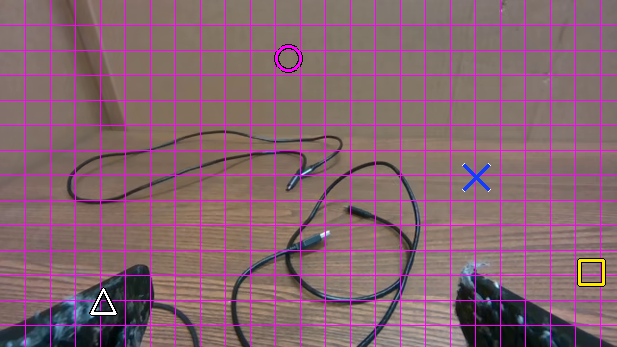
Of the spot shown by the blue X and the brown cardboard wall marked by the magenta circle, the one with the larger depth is the brown cardboard wall marked by the magenta circle.
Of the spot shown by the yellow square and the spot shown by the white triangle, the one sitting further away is the spot shown by the yellow square.
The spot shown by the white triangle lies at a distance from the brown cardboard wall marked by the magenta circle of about 54.9 centimetres.
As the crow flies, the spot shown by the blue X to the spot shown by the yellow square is 18.7 centimetres.
